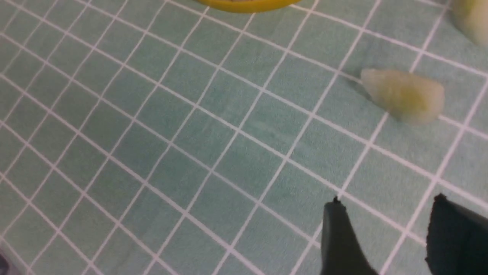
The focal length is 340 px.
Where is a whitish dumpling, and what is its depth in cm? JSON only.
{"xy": [407, 94], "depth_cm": 23.7}
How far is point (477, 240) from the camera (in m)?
0.086
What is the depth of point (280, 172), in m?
0.271
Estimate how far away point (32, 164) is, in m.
0.349
